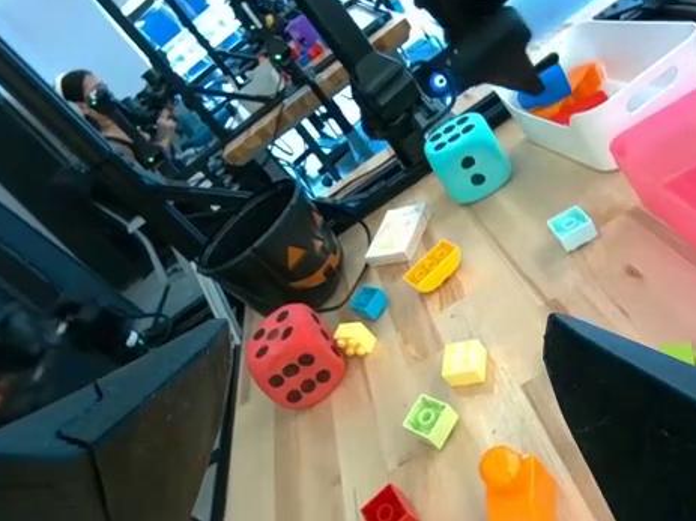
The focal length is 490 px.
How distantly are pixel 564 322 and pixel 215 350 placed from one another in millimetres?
70

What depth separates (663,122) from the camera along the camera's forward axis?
1.364ft

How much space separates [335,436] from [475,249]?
0.818 ft

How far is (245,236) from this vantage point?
0.721m

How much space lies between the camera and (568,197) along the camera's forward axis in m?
0.513

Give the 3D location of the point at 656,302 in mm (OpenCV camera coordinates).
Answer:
(237, 32, 371)

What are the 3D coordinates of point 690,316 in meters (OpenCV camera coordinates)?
(0.248, 0.040, 0.349)

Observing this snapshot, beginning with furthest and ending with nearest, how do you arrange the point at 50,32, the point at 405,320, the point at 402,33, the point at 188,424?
the point at 50,32 > the point at 402,33 > the point at 405,320 > the point at 188,424

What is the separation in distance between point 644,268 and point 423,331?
0.684 feet

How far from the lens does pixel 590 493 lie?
309mm

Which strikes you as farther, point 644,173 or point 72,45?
point 72,45

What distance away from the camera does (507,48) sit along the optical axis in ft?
1.297

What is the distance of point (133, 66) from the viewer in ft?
12.076

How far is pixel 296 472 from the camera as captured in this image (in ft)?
1.554

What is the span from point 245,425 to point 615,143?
48.5cm

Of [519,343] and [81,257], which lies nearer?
[519,343]

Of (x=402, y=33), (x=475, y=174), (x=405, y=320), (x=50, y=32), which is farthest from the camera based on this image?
(x=50, y=32)

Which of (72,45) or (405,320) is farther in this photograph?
(72,45)

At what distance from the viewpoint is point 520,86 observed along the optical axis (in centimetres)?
45.3

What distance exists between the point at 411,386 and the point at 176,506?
399 mm

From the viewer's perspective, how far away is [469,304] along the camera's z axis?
49.3 cm

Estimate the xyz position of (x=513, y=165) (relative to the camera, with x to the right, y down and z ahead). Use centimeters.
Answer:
(20.9, -11.9, 61.5)

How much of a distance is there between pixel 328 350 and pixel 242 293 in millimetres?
164
